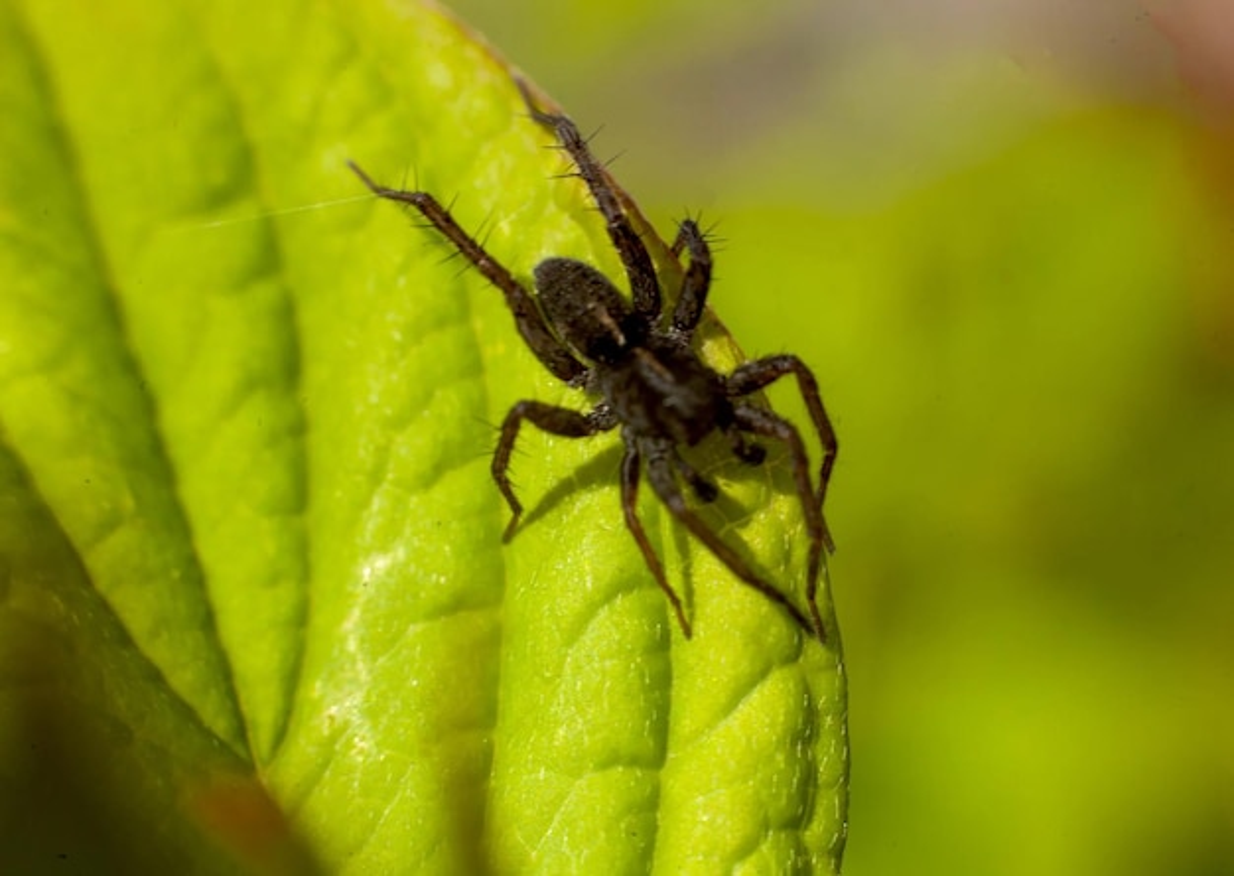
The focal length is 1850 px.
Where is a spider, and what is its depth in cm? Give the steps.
Pixel: (641, 371)
Edge pixels: (353, 162), (822, 636)
Span in the image = √((822 − 353)² + (636 − 162)²) = 667 px
Physical span ≈ 1.6 cm
Distance from the camera = focal length × physical span / span in the image = 1850 × 1.6 / 667 = 4.4 cm
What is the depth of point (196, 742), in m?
0.035
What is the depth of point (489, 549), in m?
0.037
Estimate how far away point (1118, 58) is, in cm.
5.0
